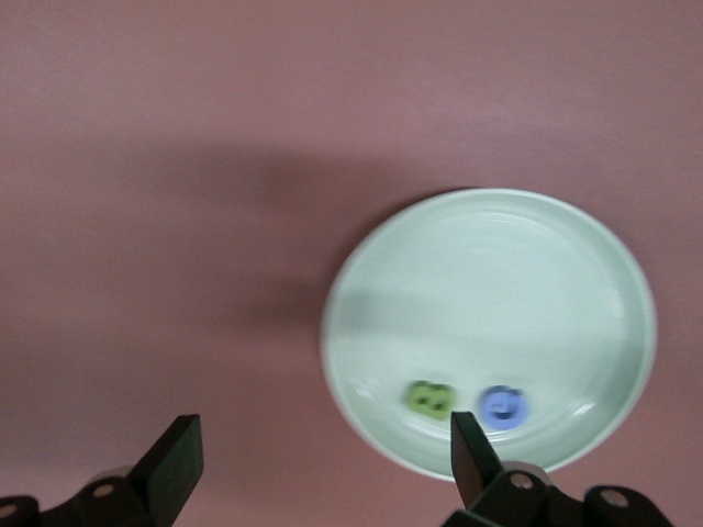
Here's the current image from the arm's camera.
- How far should the jaws open to grab the green letter at x=431, y=399, in centimeters?
- About 2.3 centimetres.
- Looking at this picture, how long is the green letter at x=431, y=399, in centimeters?
- About 3.3 centimetres.
- The blue letter at x=504, y=405 to the green letter at x=431, y=399, how far, in centimeters?
- About 4.9 centimetres.
